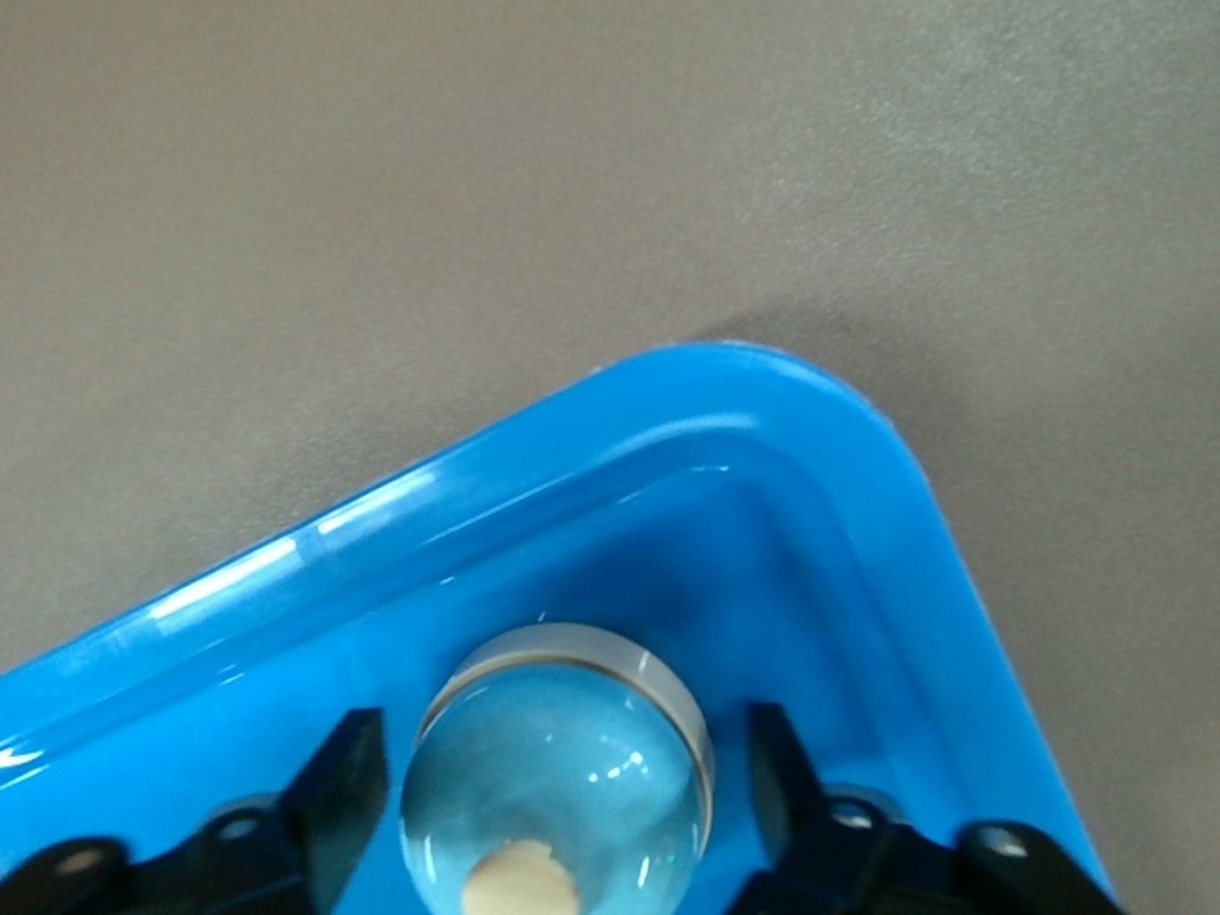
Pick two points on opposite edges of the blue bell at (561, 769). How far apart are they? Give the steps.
True span ≈ 5.8 cm
Endpoints: (408, 769), (713, 769)
Span in the image = 713 - 408 = 305 px
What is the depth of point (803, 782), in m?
0.120
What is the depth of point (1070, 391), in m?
0.138
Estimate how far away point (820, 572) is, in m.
0.143
